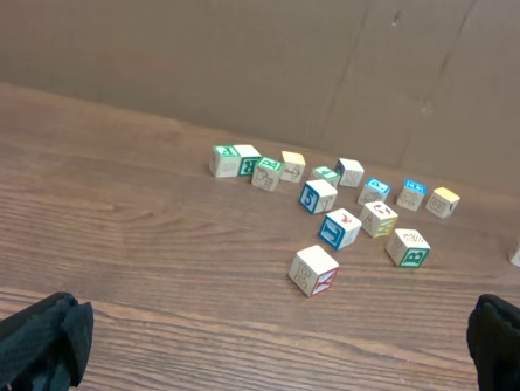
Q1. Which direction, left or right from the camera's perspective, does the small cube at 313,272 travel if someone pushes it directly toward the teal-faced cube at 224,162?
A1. left

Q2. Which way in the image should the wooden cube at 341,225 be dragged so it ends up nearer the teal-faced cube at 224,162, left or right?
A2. left

